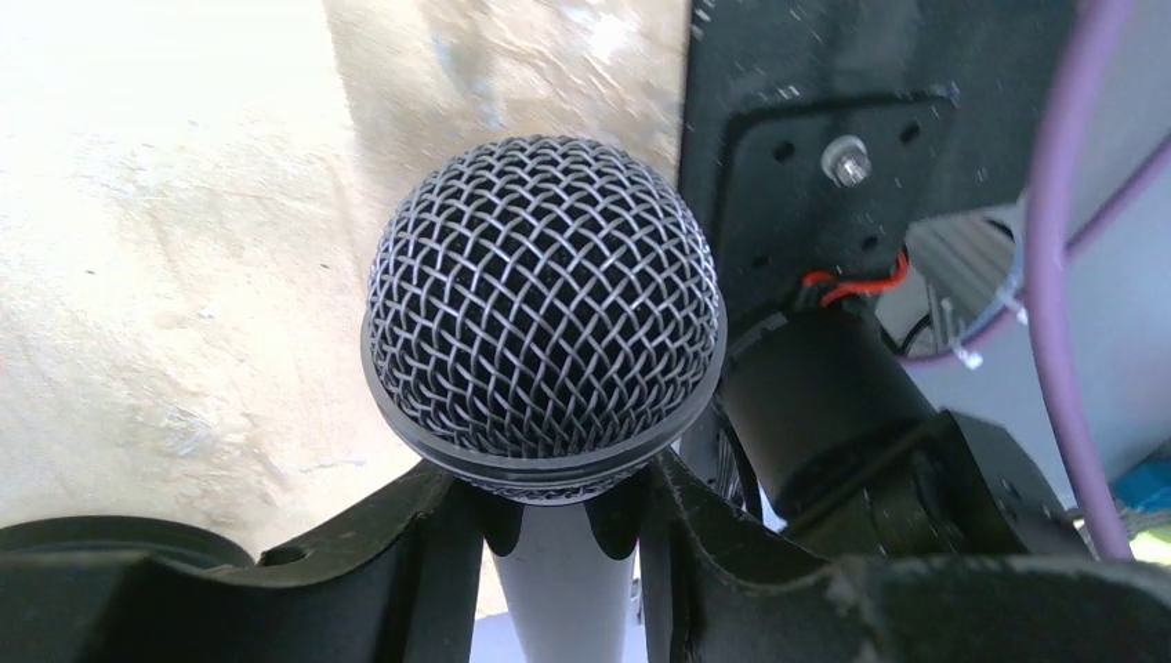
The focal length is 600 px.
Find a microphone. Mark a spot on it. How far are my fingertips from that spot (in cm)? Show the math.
Where the fingertips would meet: pixel (562, 434), depth ≈ 14.8 cm
Microphone: pixel (547, 325), depth ≈ 8.8 cm
Ahead = object depth - fingertip depth = 8.8 - 14.8 = -6.0 cm
Right of the fingertips ≈ 0.1 cm
Down from the fingertips ≈ -2.6 cm
Straight-line distance = √(ahead² + right² + down²) = √((-6.0)² + 0.1² + (-2.6)²) = 6.5 cm
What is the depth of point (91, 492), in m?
0.214
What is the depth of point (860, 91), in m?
0.170
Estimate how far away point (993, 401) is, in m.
0.324
